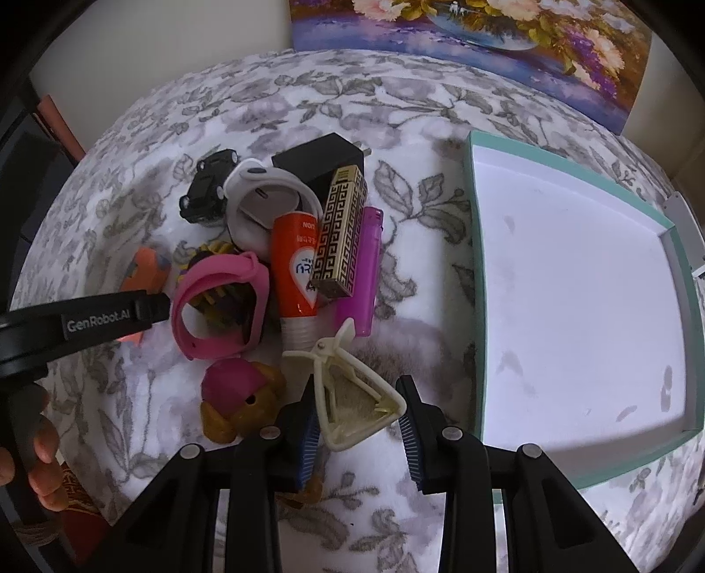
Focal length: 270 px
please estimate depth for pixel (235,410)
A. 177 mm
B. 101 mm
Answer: B. 101 mm
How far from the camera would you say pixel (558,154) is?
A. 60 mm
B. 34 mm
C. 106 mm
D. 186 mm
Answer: D. 186 mm
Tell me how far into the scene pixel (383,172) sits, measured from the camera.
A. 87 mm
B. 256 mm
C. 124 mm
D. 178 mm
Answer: D. 178 mm
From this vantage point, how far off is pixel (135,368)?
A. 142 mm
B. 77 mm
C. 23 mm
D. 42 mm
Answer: A. 142 mm
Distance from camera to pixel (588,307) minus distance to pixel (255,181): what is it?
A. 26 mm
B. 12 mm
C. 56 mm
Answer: A. 26 mm
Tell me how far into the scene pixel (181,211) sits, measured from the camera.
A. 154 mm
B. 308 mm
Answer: A. 154 mm
